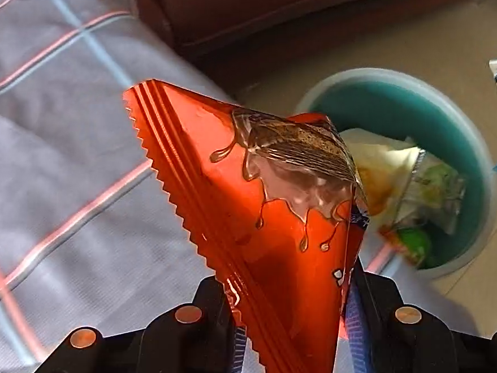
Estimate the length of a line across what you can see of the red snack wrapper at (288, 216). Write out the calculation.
True span ~ 4.0 cm
Edge pixels: (206, 261), (357, 179)
Span in the image = sqrt((357 - 206)**2 + (261 - 179)**2) = 172 px
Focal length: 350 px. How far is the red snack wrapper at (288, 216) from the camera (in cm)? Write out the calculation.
Distance from the camera = focal length * true span / span in the image = 350 * 4.0 / 172 = 8.1 cm
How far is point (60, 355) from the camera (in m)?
0.054
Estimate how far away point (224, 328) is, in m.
0.074
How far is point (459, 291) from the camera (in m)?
0.713
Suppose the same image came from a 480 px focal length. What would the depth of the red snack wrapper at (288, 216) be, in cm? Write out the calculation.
Distance from the camera = focal length * true span / span in the image = 480 * 4.0 / 172 = 11.2 cm
